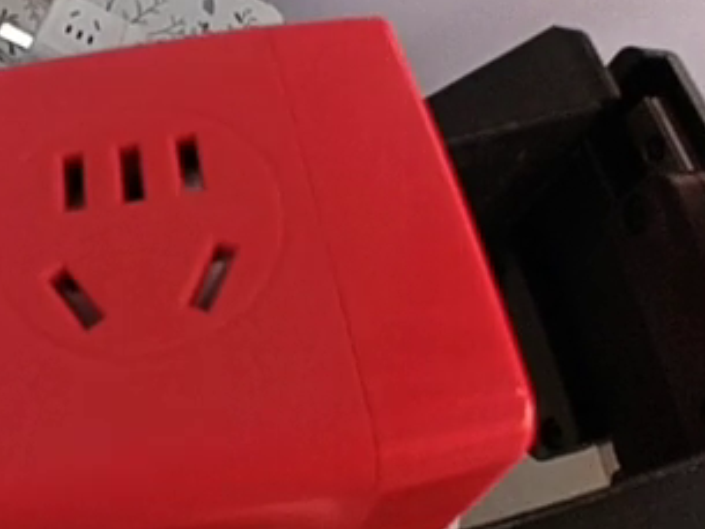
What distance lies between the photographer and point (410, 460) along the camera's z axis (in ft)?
0.228

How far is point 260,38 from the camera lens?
0.297ft

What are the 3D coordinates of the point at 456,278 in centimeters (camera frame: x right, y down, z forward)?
(1.0, 0.1, 7.8)

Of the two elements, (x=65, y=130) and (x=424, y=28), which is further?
(x=424, y=28)

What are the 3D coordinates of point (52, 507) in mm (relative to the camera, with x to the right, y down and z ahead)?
(-25, 21, 61)

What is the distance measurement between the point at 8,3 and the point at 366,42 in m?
0.412

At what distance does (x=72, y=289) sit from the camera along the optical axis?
0.071m

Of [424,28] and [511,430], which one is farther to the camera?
[424,28]

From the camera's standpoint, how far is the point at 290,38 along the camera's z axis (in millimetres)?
92

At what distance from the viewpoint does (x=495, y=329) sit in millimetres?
77

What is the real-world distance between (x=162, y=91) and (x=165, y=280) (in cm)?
2.4

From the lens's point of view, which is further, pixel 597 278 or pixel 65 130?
pixel 597 278

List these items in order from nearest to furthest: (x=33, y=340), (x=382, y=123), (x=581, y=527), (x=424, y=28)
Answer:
(x=33, y=340) → (x=382, y=123) → (x=581, y=527) → (x=424, y=28)

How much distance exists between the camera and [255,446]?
0.217 ft

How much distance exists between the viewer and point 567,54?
5.63 inches

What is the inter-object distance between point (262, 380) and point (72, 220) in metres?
0.024

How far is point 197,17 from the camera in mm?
578

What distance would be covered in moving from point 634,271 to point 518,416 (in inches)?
3.19

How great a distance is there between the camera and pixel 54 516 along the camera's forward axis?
0.062m

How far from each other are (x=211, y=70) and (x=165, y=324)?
0.105 feet

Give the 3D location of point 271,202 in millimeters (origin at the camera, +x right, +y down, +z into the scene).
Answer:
(-8, -6, 78)

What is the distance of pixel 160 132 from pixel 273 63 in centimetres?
1.7

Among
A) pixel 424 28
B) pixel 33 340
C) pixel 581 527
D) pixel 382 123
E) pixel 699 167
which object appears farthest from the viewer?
pixel 424 28
